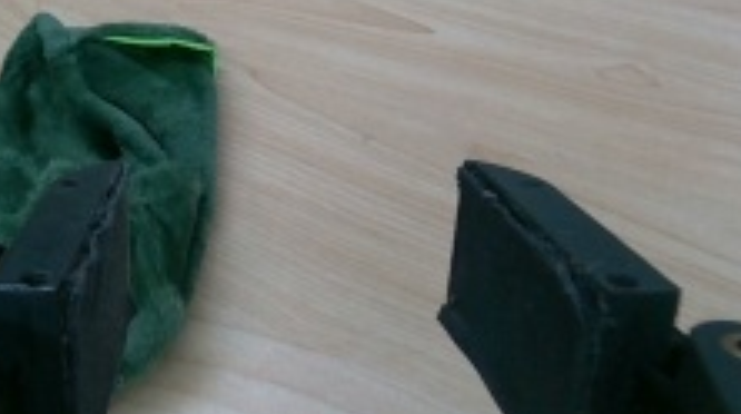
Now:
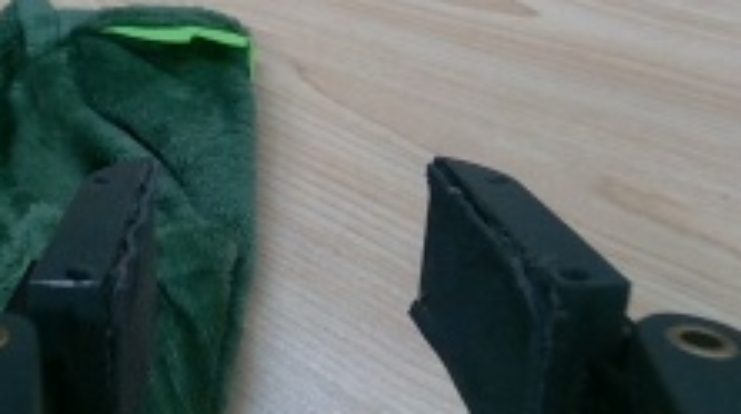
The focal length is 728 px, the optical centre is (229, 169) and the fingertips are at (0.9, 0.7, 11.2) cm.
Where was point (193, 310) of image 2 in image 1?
[168, 219]
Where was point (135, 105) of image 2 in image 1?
[127, 90]
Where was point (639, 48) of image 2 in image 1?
[506, 55]
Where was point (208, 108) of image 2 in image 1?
[182, 94]
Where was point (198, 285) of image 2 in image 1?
[173, 205]
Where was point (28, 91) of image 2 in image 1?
[42, 90]
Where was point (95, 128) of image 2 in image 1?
[97, 107]
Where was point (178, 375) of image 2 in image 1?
[158, 256]
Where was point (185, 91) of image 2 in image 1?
[165, 82]
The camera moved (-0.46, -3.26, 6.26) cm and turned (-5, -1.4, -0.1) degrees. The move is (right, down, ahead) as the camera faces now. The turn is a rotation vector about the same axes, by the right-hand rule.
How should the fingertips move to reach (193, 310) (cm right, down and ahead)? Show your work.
In image 1: (168, 219)
Lens distortion: small
With the camera's turn undone = (168, 219) rotated by (5, 1.4, 0.1) degrees = (186, 155)
Shift in y = 155 − 310 = -155 px
Pixels from centre = 155 − 169 = -14 px
Depth = (focal length × move down − pixels from centre × move ahead) ÷ shift = (728 × (-3.26) − (-14) × 6.26) ÷ (-155) = (-2373.28 − (-87.64)) ÷ (-155) = -2285.64 ÷ (-155) = 14.7 cm
Right of the camera = (x − centre x) × depth ÷ focal length = (193 − 229) × 14.7 ÷ 728 = -0.7 cm
Down from the camera = (y − centre y) × depth ÷ focal length = (310 − 169) × 14.7 ÷ 728 = 2.8 cm
From the fingertips = (right, down, depth) − fingertips = (-0.7, 2.8, 14.7) − (0.9, 0.7, 11.2) = (-1.6, 2.1, 3.5) cm
Is that point where the fingertips would close? no
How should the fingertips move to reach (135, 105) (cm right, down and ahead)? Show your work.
In image 1: (127, 90)
Lens distortion: small
With the camera's turn undone = (127, 90) rotated by (5, 1.4, 0.1) degrees = (144, 25)
Shift in y = 25 − 105 = -80 px
Pixels from centre = 25 − 169 = -144 px
Depth = (focal length × move down − pixels from centre × move ahead) ÷ shift = (728 × (-3.26) − (-144) × 6.26) ÷ (-80) = (-2373.28 − (-901.44)) ÷ (-80) = -1471.84 ÷ (-80) = 18.4 cm
Right of the camera = (x − centre x) × depth ÷ focal length = (135 − 229) × 18.4 ÷ 728 = -2.4 cm
Down from the camera = (y − centre y) × depth ÷ focal length = (105 − 169) × 18.4 ÷ 728 = -1.6 cm
From the fingertips = (right, down, depth) − fingertips = (-2.4, -1.6, 18.4) − (0.9, 0.7, 11.2) = (-3.3, -2.3, 7.2) cm
Is that point where the fingertips would close? no
